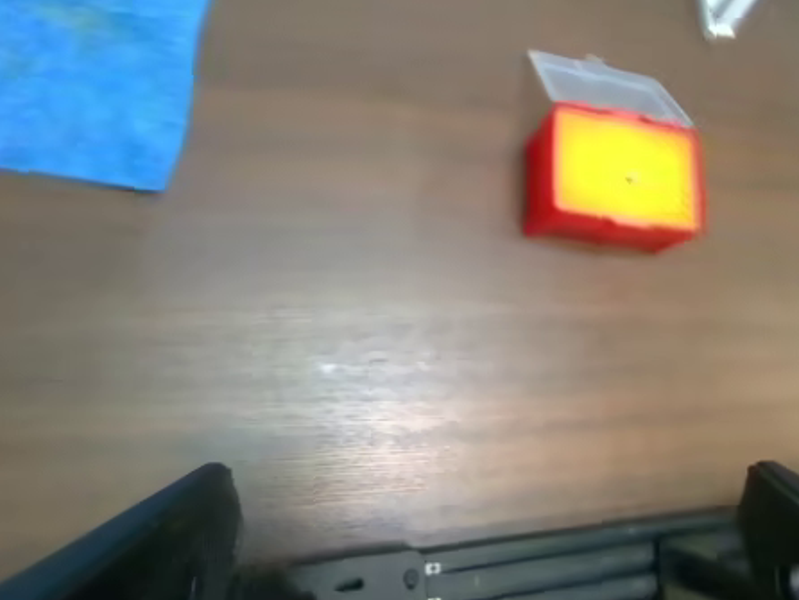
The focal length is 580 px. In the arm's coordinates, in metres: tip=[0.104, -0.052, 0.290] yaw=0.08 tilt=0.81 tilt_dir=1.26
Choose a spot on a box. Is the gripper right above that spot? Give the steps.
Box: at (617, 176)
Spot straight below the gripper: (329, 453)
Error right in the image ≈ 0.180 m
Error up in the image ≈ 0.199 m
Image right, in the arm's axes = (cos(yaw), sin(yaw)) = (cos(0.08), sin(0.08)) = (0.997, 0.080)
Image up, in the arm's axes = (-sin(yaw), cos(yaw)) = (-0.080, 0.997)
Move = error right × image right + error up × image up = 0.180 × (0.997, 0.080) + 0.199 × (-0.080, 0.997) = (0.164, 0.213) m
Goal = tip + move = (0.104, -0.052) + (0.164, 0.213) = (0.268, 0.161) m
Distance to move = √(0.164² + 0.213²) = 0.269 m
Lined up (within 0.02 m)? 0.269 ≥ 0.02, so no
